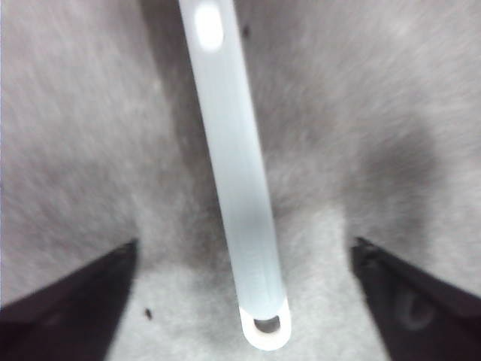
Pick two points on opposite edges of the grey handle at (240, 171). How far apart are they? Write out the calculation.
Physical span ≈ 2.0 cm
Opposite edges: (214, 177), (265, 167)
Span in the image = √((265 - 214)² + (177 - 167)²) = 52 px
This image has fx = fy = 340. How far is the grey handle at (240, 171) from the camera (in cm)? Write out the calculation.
Distance from the camera = focal length × physical span / span in the image = 340 × 2.0 / 52 = 13.1 cm
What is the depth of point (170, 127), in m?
0.141
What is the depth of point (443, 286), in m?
0.092
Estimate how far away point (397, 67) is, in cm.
14.5
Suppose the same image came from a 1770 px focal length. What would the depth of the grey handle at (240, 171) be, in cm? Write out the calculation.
Distance from the camera = focal length × physical span / span in the image = 1770 × 2.0 / 52 = 68.1 cm
